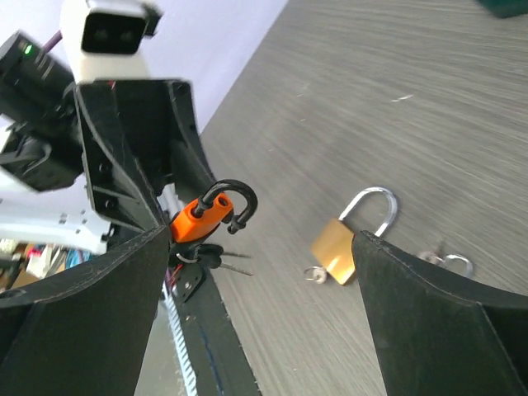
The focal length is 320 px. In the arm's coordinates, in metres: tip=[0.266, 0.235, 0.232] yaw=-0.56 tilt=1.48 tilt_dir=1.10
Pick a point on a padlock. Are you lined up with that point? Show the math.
Padlock: at (332, 247)
Going straight down, the gripper lands at: (430, 315)
Gap right in the image ≈ -0.080 m
Gap up in the image ≈ 0.083 m
Image right, in the arm's axes = (cos(yaw), sin(yaw)) = (cos(-0.56), sin(-0.56)) = (0.847, -0.531)
Image up, in the arm's axes = (-sin(yaw), cos(yaw)) = (0.531, 0.847)
Move = gap right × image right + gap up × image up = -0.080 × (0.847, -0.531) + 0.083 × (0.531, 0.847) = (-0.024, 0.113) m
Target = tip + move = (0.266, 0.235) + (-0.024, 0.113) = (0.242, 0.348) m
Length of the move = √((-0.024)² + 0.113²) = 0.116 m
Lined up (within 0.02 m)? 0.116 ≥ 0.02, so no
